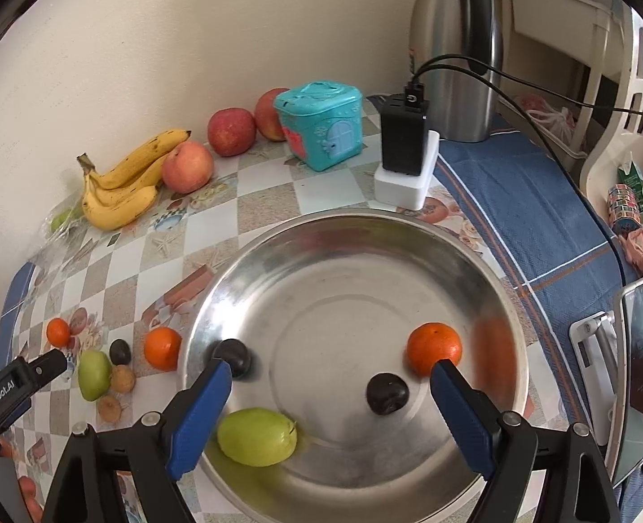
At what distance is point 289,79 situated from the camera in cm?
37.1

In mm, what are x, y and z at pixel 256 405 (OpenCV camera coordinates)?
(-47, 100, 171)

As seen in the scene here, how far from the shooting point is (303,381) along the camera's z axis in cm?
17.8

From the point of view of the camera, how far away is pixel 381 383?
5.88 inches

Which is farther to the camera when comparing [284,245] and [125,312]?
[125,312]

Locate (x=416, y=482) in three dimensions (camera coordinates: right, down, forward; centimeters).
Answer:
(5.9, 13.5, 12.2)

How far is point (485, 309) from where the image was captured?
16.2cm

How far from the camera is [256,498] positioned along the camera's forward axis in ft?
0.37

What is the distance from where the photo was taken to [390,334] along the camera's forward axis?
0.611 ft

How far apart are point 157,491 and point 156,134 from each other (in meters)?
0.50

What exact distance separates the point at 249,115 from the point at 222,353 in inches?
12.55

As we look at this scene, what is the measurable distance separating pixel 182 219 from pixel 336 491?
0.32m

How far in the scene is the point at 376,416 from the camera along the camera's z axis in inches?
6.11

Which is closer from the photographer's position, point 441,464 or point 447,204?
point 441,464

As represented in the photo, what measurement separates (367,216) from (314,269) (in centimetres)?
6.1

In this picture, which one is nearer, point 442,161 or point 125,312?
point 125,312

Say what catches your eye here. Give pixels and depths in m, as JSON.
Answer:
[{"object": "orange", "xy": [434, 350], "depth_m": 0.146}, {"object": "green fruit", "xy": [257, 436], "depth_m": 0.131}, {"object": "steel bowl", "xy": [361, 229], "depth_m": 0.215}, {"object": "charger block", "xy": [403, 135], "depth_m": 0.201}]

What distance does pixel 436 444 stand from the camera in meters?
0.14
